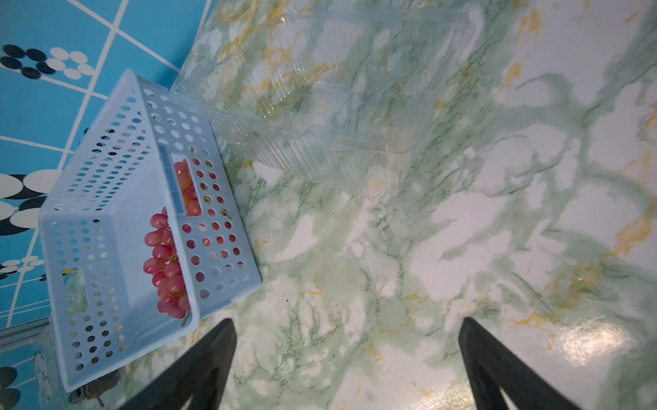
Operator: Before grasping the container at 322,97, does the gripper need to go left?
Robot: Yes.
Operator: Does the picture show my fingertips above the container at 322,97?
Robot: No.
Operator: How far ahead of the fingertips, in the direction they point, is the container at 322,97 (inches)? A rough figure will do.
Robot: Estimated 7 inches.
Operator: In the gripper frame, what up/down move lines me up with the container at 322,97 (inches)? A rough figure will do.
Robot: Move the gripper 3 inches up.
